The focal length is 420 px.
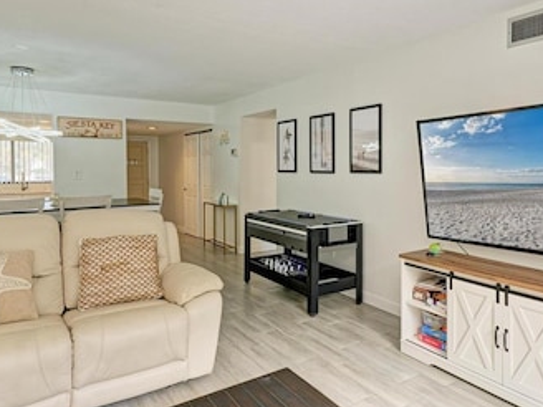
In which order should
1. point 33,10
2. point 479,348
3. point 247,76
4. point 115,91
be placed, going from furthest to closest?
point 115,91, point 247,76, point 33,10, point 479,348

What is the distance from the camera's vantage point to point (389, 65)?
12.1 ft

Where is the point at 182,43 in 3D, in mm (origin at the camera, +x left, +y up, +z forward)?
(746, 1398, 3683)

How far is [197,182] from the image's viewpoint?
8.24 m

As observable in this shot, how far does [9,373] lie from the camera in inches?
89.0

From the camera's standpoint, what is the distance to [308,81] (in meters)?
4.85

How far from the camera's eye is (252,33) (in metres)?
3.36

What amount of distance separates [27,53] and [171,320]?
3.07 meters

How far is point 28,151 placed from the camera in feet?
21.6

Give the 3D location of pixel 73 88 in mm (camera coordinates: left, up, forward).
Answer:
(2587, 1565, 5904)

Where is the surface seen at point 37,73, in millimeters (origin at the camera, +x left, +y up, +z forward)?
(2584, 1486, 5005)

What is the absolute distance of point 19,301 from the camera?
2.67 meters

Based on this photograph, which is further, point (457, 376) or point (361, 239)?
point (361, 239)

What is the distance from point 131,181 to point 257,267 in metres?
6.00

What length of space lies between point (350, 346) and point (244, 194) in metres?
3.60

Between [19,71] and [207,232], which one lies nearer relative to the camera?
[19,71]

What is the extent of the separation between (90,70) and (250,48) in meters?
2.02

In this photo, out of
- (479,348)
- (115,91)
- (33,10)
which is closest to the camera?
(479,348)

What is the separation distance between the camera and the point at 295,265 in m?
4.52

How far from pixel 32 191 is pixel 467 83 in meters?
6.15

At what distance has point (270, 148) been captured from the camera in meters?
6.65

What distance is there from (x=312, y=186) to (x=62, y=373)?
10.5ft

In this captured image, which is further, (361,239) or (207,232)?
(207,232)
